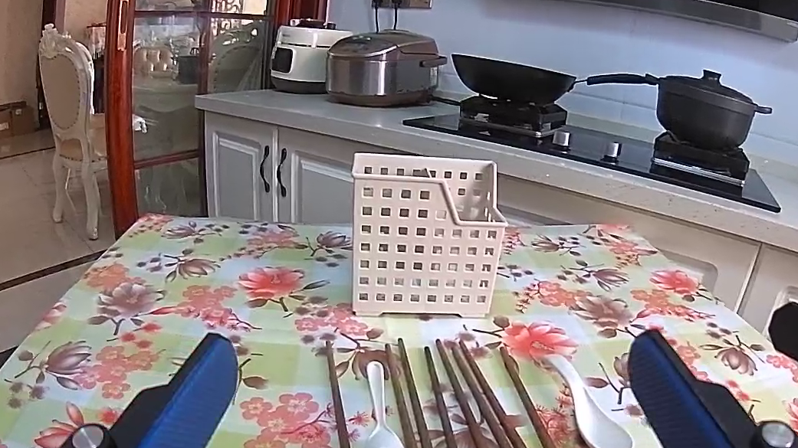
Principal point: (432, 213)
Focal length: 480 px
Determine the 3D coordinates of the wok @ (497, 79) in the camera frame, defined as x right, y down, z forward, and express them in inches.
(5.6, -11.1, 40.8)
